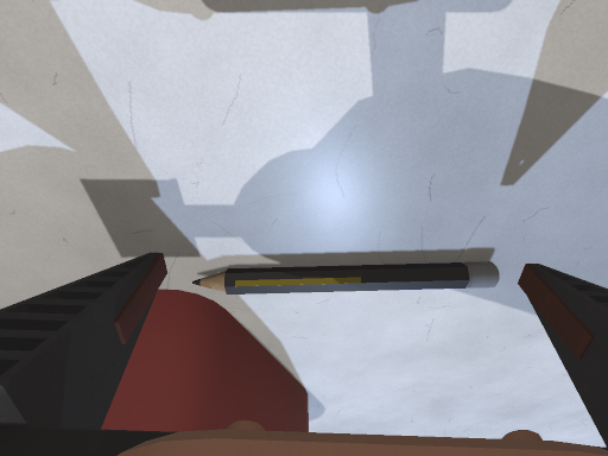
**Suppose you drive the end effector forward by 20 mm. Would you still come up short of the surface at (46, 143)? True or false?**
False

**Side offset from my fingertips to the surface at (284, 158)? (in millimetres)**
17 mm left to line up with the surface at (284, 158).

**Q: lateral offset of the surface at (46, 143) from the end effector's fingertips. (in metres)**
Estimate: 0.08 m left.

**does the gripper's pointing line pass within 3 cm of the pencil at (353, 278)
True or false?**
True

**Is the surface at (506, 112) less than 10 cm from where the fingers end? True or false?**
True

